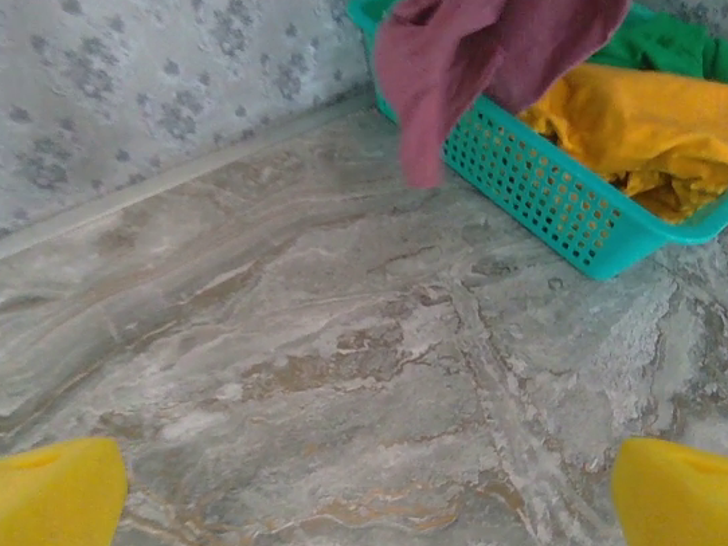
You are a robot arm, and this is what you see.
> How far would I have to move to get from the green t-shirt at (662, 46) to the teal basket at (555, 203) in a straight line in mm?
207
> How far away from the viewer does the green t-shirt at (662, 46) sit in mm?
472
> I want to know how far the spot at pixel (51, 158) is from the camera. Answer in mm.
404
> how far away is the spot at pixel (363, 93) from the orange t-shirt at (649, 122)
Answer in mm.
285
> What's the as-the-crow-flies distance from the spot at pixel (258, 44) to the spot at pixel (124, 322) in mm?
261
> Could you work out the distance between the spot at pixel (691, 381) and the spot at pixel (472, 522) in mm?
203
